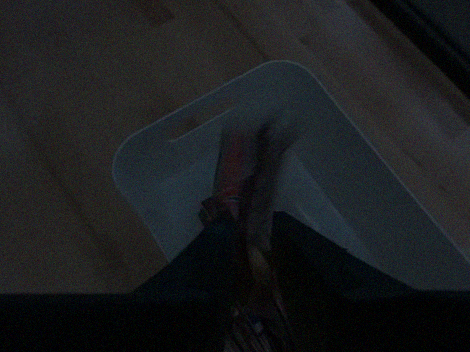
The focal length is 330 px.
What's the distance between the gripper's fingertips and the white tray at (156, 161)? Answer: The gap from the gripper tips to the white tray at (156, 161) is around 12.8 centimetres.
